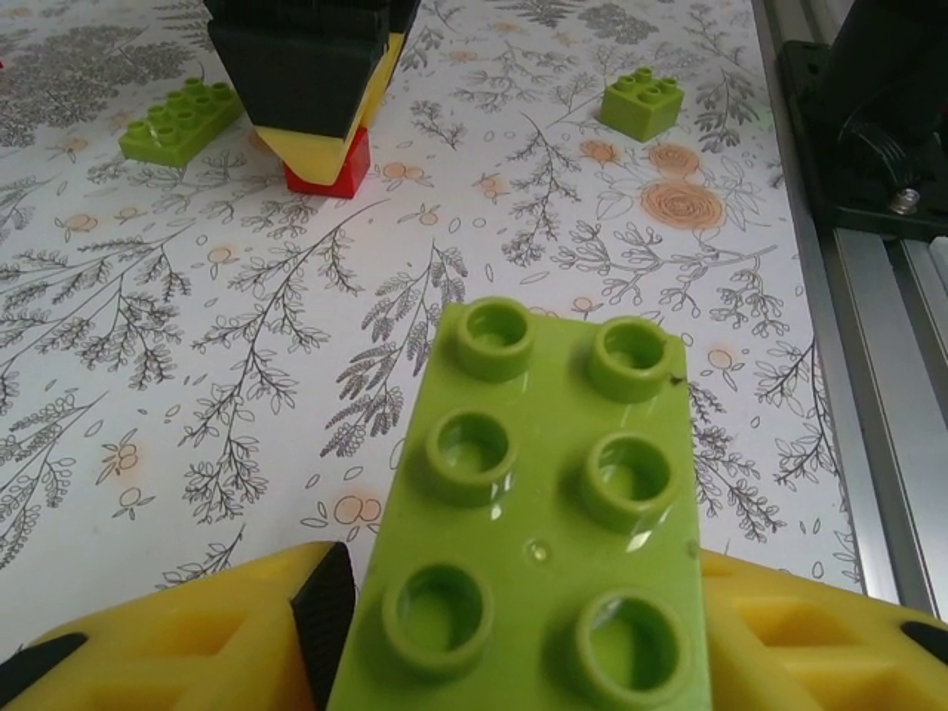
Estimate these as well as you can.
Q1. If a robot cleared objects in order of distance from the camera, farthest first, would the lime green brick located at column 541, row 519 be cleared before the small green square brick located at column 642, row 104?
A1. no

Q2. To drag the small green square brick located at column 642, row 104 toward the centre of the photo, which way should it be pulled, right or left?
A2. left

